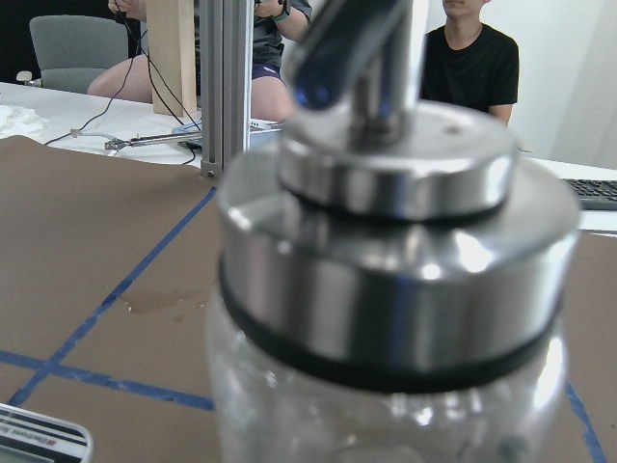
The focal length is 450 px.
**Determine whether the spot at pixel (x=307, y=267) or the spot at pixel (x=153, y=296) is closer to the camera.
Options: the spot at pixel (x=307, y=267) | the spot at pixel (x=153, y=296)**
the spot at pixel (x=307, y=267)

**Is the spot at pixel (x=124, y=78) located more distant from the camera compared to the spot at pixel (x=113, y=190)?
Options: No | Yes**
Yes

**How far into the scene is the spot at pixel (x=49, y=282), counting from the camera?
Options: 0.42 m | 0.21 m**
0.42 m

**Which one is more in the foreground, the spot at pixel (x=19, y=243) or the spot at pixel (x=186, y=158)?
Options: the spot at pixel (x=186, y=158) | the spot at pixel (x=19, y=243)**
the spot at pixel (x=19, y=243)

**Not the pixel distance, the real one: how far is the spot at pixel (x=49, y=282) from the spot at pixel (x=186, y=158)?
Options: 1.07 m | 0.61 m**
0.61 m

